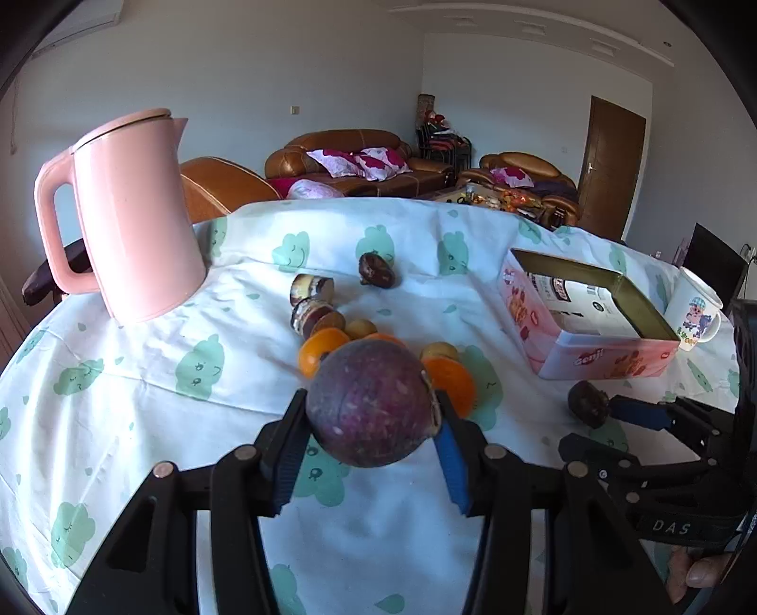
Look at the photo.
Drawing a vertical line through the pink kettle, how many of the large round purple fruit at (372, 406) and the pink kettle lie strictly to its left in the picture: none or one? None.
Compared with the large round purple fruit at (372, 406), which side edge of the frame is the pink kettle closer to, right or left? Left.
